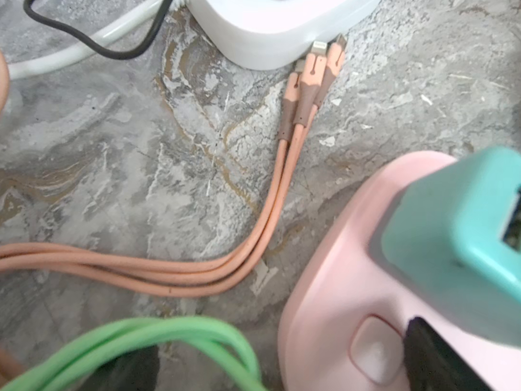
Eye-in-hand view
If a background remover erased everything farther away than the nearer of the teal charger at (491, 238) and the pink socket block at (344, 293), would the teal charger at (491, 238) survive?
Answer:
yes
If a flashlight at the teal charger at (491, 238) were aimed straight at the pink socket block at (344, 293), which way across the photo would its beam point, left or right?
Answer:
left
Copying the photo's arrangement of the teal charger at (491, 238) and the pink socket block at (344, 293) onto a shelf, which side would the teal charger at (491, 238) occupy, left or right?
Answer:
right
